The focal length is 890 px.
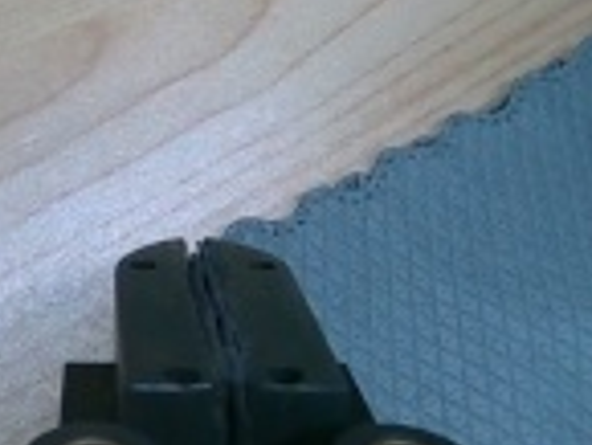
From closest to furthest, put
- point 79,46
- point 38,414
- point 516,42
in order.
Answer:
1. point 38,414
2. point 79,46
3. point 516,42

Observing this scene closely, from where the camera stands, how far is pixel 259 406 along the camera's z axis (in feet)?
0.246

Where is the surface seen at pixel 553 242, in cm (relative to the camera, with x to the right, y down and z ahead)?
(3.1, 0.3, 12.2)

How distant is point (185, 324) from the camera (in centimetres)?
8.4

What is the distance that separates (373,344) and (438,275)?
0.013 metres

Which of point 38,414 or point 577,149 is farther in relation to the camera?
point 577,149

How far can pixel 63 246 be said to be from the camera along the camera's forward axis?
114mm

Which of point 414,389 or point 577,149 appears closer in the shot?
point 414,389

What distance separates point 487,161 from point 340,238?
0.028 metres

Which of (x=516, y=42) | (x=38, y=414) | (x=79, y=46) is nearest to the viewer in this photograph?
(x=38, y=414)

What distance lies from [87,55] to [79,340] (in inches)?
1.77

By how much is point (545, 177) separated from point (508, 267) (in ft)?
0.061

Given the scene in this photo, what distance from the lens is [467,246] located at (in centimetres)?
11.6

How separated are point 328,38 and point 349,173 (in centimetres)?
2.7

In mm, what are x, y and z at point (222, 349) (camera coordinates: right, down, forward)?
(-7, 12, 83)

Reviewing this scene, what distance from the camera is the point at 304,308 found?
0.089 metres

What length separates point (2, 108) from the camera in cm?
12.0

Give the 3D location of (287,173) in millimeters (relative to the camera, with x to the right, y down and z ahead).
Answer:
(-2, -7, 131)

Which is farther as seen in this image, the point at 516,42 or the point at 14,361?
the point at 516,42

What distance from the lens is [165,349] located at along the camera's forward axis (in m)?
0.079

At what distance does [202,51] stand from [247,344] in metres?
0.068

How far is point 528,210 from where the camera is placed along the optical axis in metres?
0.124

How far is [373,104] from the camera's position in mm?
142
